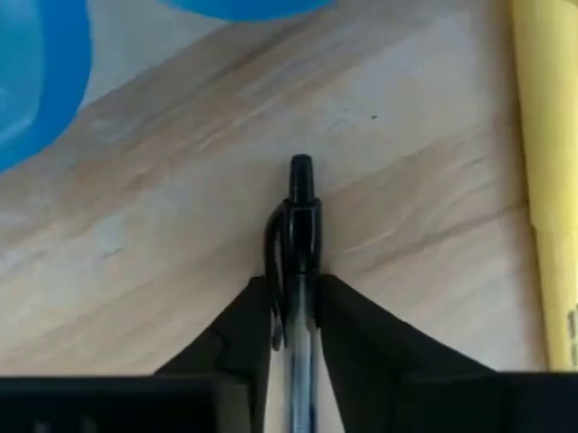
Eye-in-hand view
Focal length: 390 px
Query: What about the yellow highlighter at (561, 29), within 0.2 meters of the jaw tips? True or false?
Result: True
